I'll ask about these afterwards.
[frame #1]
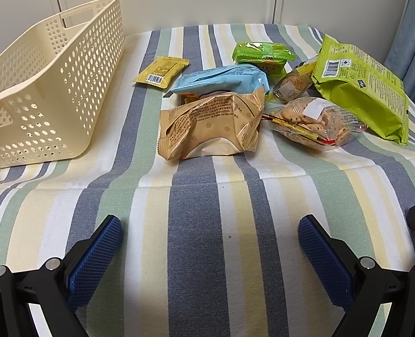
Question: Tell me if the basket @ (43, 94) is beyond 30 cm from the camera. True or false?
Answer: false

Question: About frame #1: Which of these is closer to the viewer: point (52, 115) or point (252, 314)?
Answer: point (252, 314)

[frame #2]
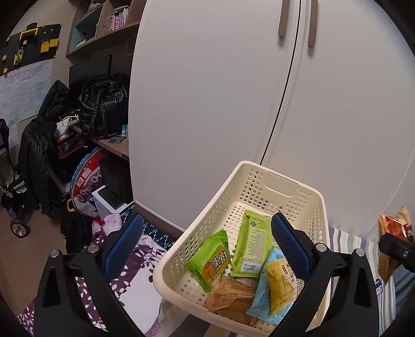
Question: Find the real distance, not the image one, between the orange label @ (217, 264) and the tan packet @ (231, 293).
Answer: about 4.8 cm

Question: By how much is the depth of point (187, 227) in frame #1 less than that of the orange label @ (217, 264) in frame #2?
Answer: 7.6 cm

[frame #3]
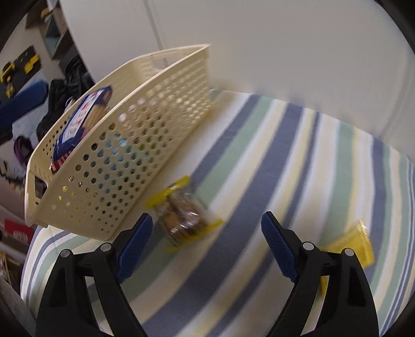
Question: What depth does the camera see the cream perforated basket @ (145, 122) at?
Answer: about 14.1 cm

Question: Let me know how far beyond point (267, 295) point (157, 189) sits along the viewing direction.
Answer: about 8.0 cm

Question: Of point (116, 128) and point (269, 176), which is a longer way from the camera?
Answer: point (269, 176)

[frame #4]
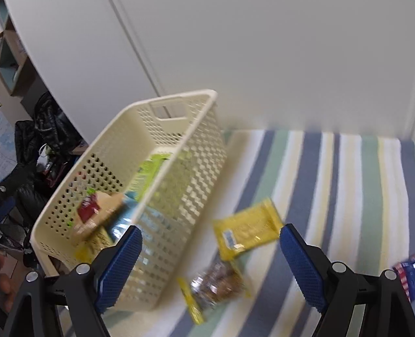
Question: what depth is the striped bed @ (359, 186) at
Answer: about 20.0 cm

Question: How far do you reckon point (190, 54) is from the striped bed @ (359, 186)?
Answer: about 29.4 cm

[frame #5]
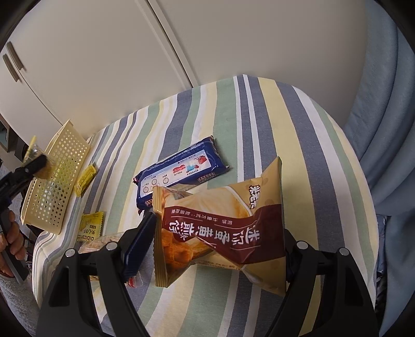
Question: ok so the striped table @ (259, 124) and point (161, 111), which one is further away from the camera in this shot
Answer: point (161, 111)

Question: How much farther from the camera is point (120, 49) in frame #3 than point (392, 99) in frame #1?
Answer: 10.6 cm

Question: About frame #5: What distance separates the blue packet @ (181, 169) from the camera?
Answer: about 16.9 cm

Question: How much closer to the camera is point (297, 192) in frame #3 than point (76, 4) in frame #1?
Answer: 13.1 cm

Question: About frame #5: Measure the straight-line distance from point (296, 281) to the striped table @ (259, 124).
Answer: about 18.3 cm

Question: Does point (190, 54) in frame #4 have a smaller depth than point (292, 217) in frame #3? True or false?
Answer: false

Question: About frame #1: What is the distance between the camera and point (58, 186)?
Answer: about 14.1 cm

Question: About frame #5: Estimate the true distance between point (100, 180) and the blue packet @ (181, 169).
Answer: about 19.5 cm

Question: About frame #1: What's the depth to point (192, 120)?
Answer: about 17.4 cm

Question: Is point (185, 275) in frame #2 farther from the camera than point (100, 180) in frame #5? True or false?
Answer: false

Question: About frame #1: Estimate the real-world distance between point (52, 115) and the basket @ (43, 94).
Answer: about 2.5 cm

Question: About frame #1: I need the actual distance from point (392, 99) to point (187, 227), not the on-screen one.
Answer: about 24.7 cm

